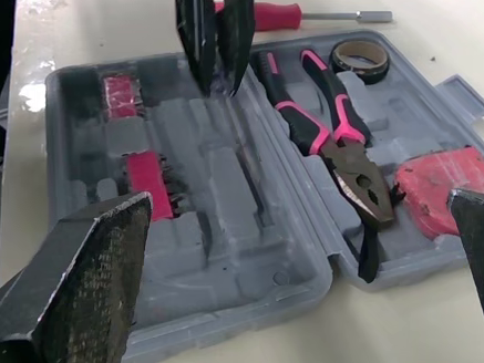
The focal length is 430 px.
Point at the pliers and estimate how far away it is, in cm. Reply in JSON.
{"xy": [357, 173], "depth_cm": 24.0}
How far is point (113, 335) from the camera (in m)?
0.08
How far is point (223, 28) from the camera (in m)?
0.25
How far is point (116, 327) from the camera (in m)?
0.08
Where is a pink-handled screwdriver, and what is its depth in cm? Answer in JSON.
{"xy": [275, 17], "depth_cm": 35.3}
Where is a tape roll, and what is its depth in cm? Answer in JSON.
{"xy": [361, 56], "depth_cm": 32.3}
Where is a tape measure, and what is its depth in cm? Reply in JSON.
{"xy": [453, 180], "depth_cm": 23.8}
